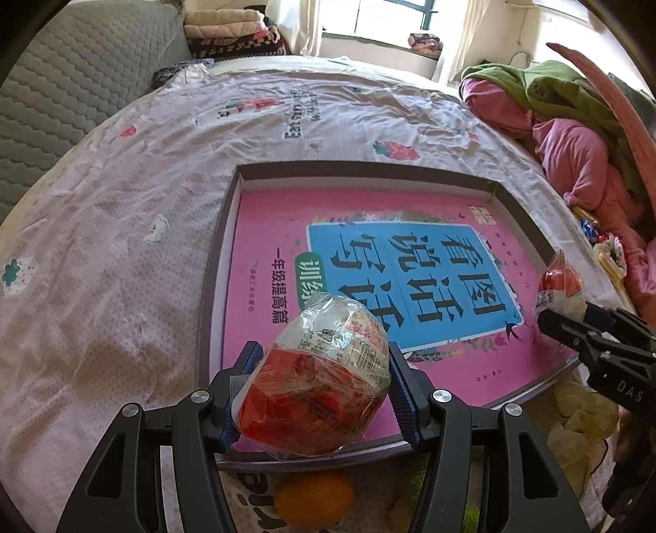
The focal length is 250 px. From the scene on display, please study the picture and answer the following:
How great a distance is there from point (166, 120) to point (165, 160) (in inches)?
6.73

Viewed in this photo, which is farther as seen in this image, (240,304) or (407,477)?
(240,304)

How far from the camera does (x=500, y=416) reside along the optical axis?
2.41 inches

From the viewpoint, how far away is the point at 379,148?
30.7 centimetres

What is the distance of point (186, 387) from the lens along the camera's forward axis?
0.123m

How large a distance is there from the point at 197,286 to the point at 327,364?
0.404 ft

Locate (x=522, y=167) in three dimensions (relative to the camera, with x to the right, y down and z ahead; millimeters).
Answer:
(410, -236, 365)

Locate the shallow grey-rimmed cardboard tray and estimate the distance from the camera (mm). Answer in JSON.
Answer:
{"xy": [213, 262], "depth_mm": 143}

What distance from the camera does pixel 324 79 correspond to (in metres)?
0.512

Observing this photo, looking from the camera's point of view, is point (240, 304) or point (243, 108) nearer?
point (240, 304)

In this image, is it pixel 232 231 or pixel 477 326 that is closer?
pixel 477 326

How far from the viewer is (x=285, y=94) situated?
405 mm

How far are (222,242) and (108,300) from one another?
100 mm

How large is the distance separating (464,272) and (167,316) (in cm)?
22.5

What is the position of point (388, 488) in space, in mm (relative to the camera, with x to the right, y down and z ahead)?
(34, 111, 98)

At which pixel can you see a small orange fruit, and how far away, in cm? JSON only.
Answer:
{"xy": [313, 497], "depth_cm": 7.6}

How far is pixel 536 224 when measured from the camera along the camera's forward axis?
0.198m

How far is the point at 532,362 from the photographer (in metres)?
0.139

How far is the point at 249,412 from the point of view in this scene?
72mm
